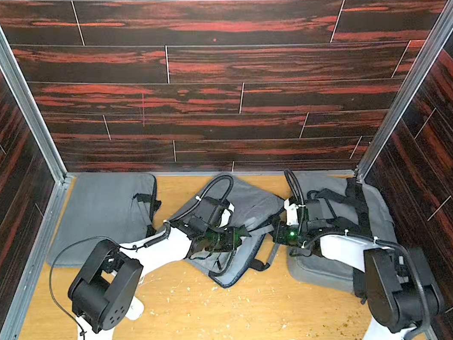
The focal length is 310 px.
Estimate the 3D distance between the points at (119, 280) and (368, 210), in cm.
87.3
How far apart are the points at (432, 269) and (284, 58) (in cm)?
69.4
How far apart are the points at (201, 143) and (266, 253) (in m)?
0.45
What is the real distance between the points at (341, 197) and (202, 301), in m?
0.59
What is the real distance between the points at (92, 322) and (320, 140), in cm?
97.3
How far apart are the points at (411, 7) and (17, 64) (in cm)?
108.4
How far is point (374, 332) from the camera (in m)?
0.58
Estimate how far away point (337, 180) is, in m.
1.12
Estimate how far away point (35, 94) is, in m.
0.98
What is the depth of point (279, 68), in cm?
91.0
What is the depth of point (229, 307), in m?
0.90
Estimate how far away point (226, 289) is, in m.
0.91
